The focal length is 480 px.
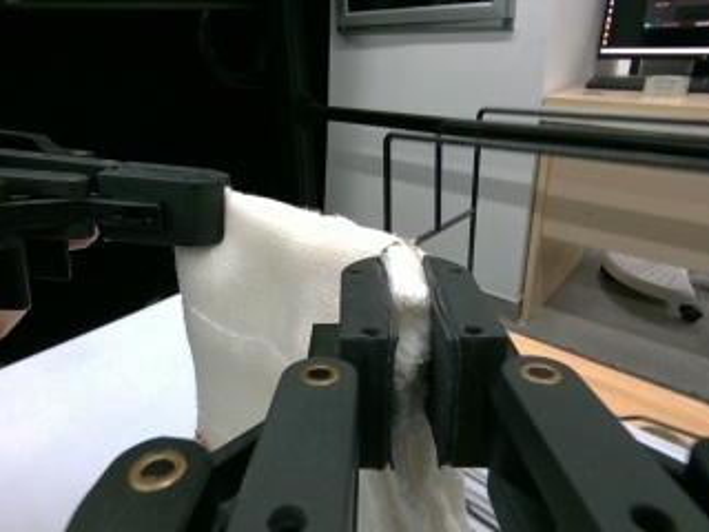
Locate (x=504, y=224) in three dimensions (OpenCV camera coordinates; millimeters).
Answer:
(483, -133, 1550)

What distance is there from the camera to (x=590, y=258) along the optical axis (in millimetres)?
2059

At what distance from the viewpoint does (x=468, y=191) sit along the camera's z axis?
159.5cm

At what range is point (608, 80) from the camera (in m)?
1.431

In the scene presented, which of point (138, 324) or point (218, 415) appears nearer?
point (218, 415)

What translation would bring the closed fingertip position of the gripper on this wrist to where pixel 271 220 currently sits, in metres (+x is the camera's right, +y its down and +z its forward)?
(-0.038, -0.022, 0.051)

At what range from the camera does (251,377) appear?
0.175 m

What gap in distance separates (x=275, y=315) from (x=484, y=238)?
152.8cm

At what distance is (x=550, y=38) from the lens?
4.158ft

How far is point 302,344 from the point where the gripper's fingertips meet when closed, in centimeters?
5.5

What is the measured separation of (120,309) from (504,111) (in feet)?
4.695

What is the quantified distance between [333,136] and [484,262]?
0.770 meters

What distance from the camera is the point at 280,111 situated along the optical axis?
5.167ft

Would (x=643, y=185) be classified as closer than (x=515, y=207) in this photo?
Yes

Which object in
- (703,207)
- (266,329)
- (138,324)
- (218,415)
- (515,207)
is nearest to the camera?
(266,329)

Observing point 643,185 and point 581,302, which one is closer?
point 643,185

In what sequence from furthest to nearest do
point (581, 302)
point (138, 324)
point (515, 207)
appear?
point (581, 302), point (515, 207), point (138, 324)

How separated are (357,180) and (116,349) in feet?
4.758

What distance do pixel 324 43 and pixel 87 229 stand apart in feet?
5.141

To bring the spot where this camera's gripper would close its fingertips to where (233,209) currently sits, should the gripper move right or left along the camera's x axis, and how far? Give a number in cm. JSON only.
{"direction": "left", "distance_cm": 5.3}

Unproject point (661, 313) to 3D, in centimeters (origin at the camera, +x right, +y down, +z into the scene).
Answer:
(106.8, 16.6, 165.3)

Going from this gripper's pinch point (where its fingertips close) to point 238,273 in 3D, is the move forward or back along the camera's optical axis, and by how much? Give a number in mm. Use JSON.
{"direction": "forward", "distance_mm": 58}

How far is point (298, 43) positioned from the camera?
1.483 m

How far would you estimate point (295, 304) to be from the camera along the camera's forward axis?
15.8cm

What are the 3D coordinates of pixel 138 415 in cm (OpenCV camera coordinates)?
(-20.0, 13.9, 44.6)

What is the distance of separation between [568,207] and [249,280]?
145.0 centimetres

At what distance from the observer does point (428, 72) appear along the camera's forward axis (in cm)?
151.9
